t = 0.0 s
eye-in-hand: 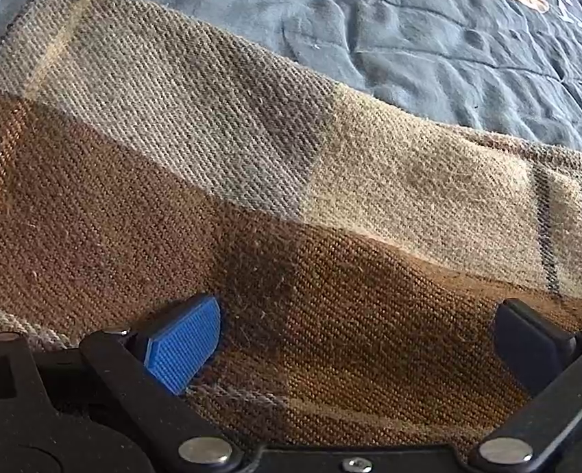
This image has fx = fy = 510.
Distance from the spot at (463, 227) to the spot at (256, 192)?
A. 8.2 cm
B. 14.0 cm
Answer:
A.
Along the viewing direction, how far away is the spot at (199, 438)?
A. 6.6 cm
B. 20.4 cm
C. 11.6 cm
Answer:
A.
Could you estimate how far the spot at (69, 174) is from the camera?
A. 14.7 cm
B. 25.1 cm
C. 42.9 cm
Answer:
A.
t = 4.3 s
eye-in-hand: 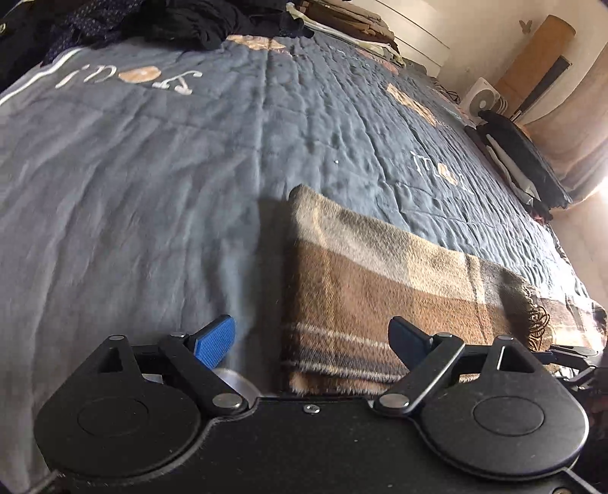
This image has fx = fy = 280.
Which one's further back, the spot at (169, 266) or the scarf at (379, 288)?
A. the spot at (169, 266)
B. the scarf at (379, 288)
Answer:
B.
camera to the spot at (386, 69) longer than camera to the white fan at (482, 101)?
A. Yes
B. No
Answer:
B.
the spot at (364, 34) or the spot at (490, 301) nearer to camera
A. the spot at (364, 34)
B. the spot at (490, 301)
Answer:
B.
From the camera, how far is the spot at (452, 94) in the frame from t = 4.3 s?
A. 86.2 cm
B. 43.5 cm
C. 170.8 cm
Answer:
C.
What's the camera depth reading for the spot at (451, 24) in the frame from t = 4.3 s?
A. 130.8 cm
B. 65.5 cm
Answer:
A.
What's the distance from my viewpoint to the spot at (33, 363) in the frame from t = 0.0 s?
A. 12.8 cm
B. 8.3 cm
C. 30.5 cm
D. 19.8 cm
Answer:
B.
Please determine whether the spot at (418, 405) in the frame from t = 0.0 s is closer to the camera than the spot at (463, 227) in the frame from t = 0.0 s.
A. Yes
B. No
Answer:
A.
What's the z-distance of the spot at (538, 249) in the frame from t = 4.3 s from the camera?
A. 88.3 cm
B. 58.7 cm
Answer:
B.
